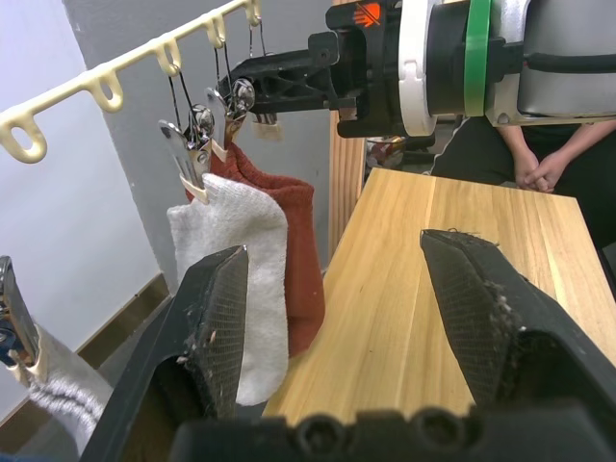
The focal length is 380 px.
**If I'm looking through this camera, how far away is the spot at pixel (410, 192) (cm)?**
56.1 cm from the camera.

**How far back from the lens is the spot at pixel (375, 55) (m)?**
I'd estimate 0.163 m.

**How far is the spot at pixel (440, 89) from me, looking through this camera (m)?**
Approximately 0.169 m.

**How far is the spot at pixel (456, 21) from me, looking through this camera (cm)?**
15.5 cm, roughly.

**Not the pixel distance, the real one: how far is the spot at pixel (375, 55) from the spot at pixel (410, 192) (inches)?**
Somewhere around 16.4 in.

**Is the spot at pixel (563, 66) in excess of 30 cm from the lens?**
no

